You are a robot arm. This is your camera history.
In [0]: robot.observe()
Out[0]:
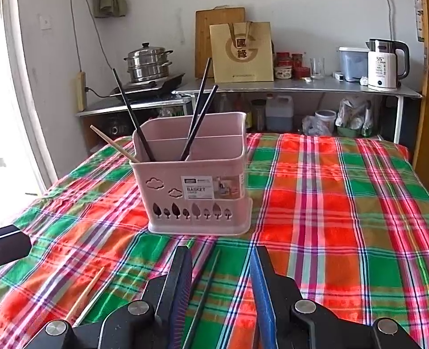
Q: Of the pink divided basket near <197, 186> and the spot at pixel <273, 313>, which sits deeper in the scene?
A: The pink divided basket near <197, 186>.
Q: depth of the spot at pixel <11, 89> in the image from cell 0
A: 111.6 cm.
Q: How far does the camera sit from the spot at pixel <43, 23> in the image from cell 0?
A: 111.6 cm.
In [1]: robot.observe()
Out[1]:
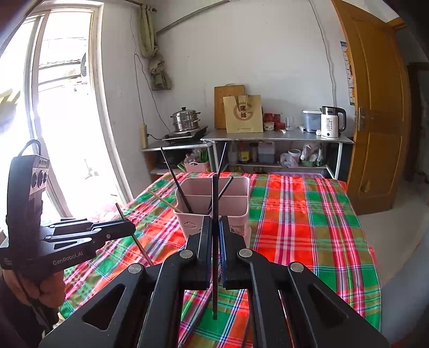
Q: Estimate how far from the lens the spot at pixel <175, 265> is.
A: 6.7 cm.
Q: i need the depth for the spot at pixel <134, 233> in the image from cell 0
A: 37.9 cm.
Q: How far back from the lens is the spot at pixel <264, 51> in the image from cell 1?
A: 115.3 cm.
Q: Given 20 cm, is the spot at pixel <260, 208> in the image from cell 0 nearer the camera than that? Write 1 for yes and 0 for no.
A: 0
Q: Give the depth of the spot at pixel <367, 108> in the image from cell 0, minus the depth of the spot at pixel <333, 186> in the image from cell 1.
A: 87.3 cm.
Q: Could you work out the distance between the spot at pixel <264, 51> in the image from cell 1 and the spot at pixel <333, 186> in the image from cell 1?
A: 140.7 cm.
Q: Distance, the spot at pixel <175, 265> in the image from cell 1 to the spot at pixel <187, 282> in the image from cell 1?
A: 1.0 cm.
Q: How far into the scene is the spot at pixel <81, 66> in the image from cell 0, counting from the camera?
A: 144.6 cm.
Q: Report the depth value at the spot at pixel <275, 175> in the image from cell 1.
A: 61.8 cm.
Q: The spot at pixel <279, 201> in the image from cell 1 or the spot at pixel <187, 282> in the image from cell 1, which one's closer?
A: The spot at pixel <187, 282> in the image from cell 1.
